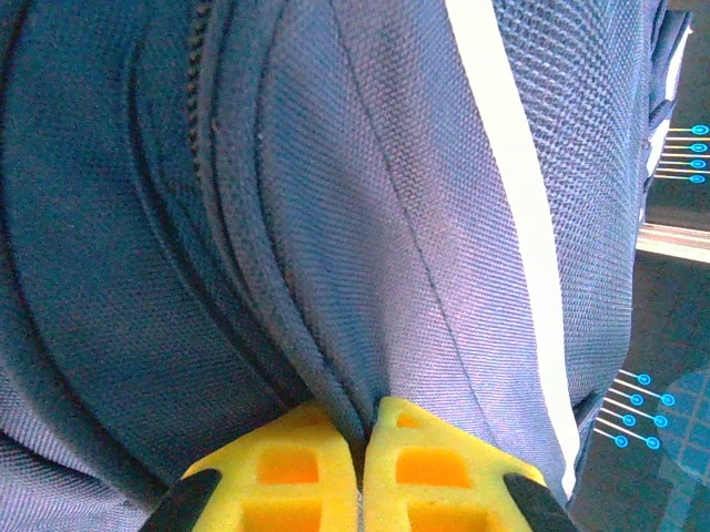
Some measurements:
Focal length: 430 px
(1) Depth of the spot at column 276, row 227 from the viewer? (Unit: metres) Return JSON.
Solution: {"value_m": 0.074}
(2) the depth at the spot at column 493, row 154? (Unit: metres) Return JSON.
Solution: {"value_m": 0.092}
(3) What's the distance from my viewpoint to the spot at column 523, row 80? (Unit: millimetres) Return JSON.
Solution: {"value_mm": 89}
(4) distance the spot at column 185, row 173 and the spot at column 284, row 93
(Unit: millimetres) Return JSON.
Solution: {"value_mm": 23}
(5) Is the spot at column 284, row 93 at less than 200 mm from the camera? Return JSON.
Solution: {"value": true}
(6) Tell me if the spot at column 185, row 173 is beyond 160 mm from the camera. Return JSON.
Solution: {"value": false}
